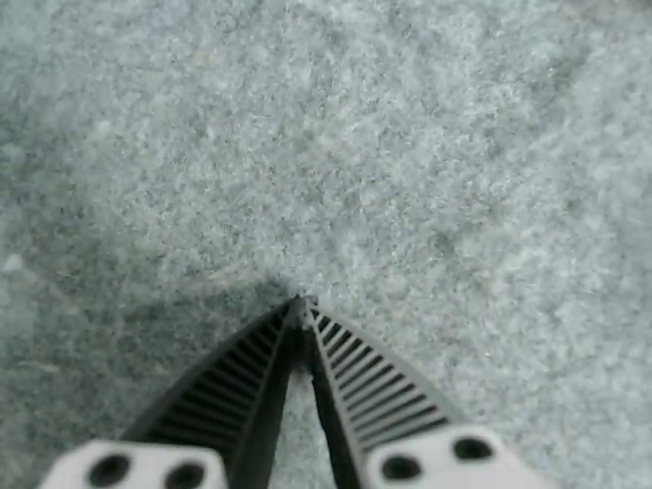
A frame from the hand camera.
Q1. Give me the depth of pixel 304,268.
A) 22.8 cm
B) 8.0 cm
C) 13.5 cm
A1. C)

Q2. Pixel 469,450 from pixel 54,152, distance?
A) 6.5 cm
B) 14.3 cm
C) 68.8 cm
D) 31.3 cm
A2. B)

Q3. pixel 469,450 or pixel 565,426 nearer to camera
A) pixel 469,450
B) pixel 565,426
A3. A)

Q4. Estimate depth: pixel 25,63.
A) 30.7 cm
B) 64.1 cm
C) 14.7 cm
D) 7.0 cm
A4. C)

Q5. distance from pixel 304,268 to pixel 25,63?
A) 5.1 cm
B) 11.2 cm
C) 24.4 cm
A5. B)

